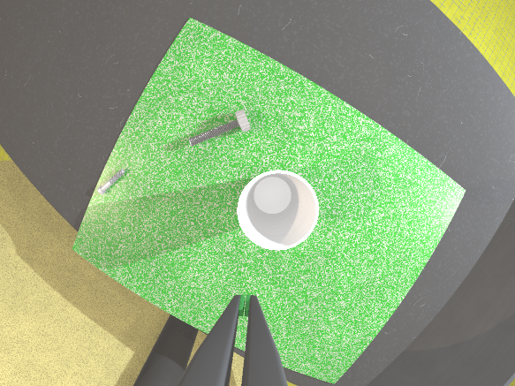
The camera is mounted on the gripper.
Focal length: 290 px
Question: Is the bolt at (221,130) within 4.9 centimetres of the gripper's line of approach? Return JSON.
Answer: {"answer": false}

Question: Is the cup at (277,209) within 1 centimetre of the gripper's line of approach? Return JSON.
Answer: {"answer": false}

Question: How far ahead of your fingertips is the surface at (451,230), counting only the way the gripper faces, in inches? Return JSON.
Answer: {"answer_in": 10}

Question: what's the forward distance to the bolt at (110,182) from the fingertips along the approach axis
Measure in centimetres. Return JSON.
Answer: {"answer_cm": 24}

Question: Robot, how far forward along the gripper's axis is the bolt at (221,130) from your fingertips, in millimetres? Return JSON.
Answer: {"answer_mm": 236}

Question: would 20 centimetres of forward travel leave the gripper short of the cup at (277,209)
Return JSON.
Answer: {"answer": true}

